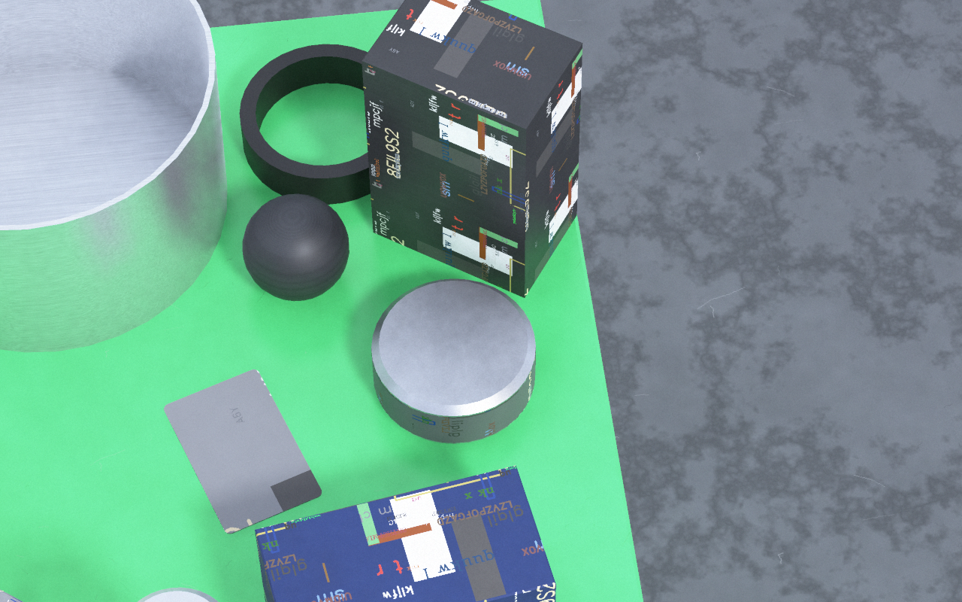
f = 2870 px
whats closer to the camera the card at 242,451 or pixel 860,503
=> Between the card at 242,451 and pixel 860,503, the one closer to the camera is the card at 242,451.
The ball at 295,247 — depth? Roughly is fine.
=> The distance from the camera to the ball at 295,247 is 5 ft.
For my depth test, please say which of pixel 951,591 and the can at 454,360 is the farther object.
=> For pixel 951,591 versus the can at 454,360, the deeper object is pixel 951,591.
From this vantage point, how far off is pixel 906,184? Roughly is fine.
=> The scene depth at pixel 906,184 is 8 ft.
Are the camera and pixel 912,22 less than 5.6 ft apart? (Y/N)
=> N.
